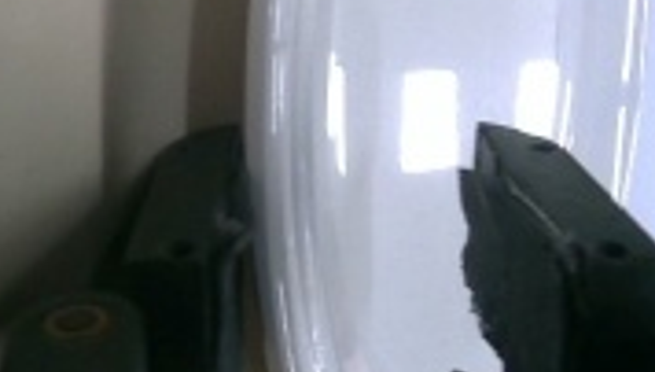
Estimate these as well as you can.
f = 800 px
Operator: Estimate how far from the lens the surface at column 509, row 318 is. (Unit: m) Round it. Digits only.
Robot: 0.09
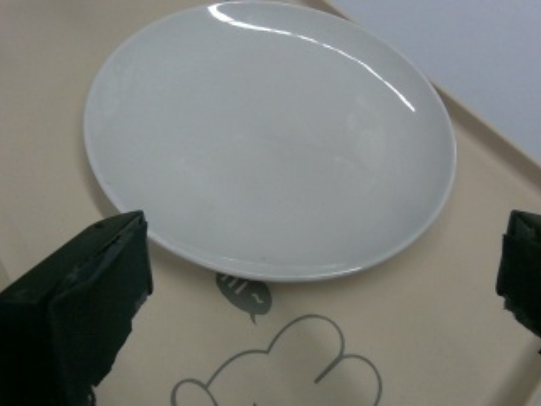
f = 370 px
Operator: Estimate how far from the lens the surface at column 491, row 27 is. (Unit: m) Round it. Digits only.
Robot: 0.32
